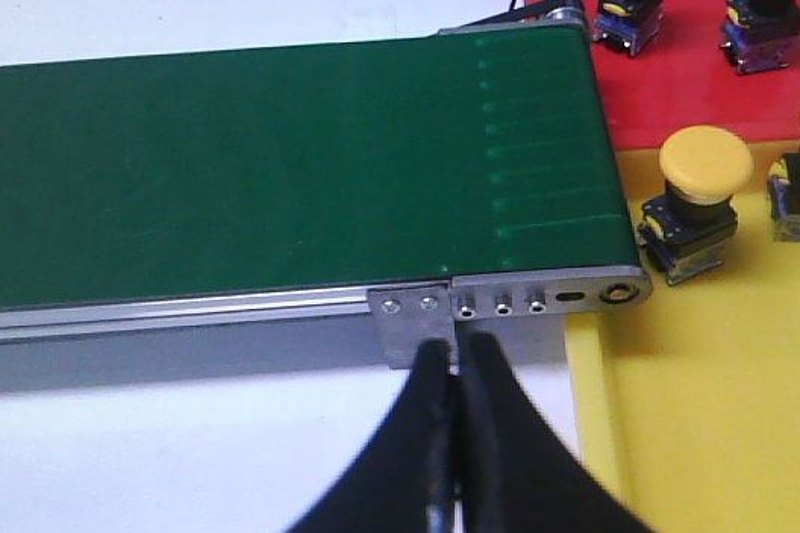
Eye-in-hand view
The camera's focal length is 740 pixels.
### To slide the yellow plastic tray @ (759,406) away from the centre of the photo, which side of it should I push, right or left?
left

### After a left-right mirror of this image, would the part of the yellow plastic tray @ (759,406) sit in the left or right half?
left

